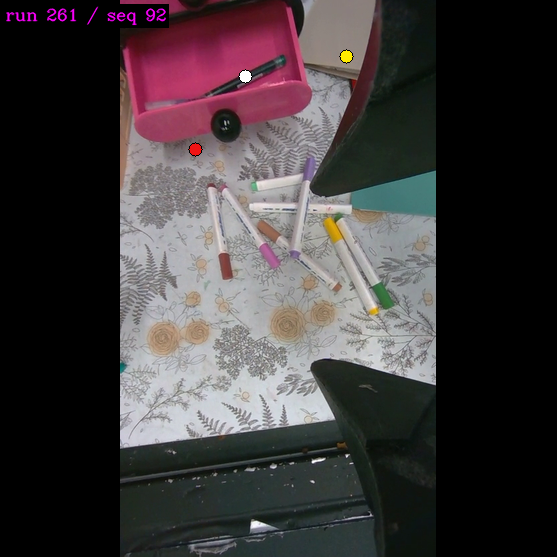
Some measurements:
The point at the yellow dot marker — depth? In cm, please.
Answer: 35.9cm
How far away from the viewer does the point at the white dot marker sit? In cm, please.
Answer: 30.0cm
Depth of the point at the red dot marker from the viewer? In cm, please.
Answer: 37.8cm
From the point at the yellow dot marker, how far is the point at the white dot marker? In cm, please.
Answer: 15.2cm
